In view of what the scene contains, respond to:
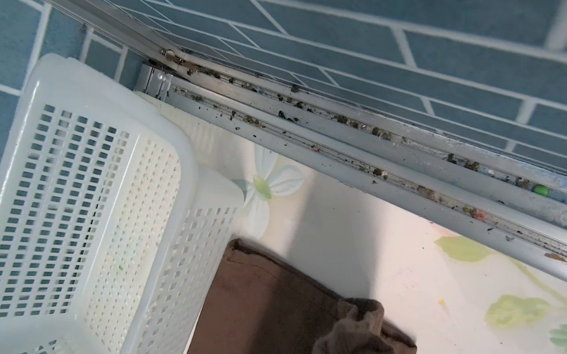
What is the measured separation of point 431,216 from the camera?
22.8 cm

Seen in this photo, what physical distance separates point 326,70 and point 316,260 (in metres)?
0.16

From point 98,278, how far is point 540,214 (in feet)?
1.75

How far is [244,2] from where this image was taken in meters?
0.20

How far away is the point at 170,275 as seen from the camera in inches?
9.95

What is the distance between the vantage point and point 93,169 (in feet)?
1.39

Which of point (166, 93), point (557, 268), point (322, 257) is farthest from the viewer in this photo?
point (166, 93)

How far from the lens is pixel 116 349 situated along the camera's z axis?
414mm

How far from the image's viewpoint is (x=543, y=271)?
17.6cm

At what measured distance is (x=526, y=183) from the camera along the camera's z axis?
0.23 meters

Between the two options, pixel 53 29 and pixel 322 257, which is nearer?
pixel 322 257

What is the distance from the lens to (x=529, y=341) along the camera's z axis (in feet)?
0.56

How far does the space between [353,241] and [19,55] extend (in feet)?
1.32

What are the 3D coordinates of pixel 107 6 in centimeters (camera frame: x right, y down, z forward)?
(-19.7, -18.3, 41.7)

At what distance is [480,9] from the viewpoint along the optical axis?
0.10 m

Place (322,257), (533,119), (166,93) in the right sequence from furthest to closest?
(166,93) > (322,257) > (533,119)

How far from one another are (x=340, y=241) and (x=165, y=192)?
0.24 metres

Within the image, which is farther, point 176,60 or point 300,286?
point 176,60

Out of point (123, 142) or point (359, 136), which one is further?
point (123, 142)

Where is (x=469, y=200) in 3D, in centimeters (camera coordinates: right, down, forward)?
(15.7, 1.8, 22.4)

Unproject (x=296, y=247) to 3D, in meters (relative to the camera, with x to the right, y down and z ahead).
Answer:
(0.014, 0.067, 0.290)

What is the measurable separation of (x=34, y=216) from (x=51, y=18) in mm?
209

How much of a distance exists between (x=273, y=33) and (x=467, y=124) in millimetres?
157
